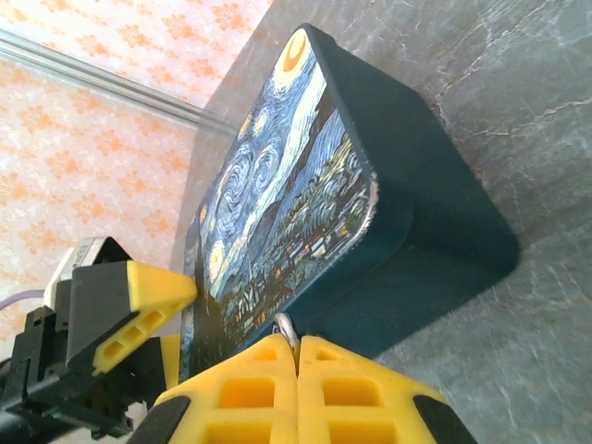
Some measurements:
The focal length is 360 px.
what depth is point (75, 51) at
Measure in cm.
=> 69
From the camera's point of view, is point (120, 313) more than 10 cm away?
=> Yes.
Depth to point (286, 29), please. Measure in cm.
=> 42
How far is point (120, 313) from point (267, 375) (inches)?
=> 5
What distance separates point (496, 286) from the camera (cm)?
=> 14
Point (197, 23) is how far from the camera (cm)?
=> 59
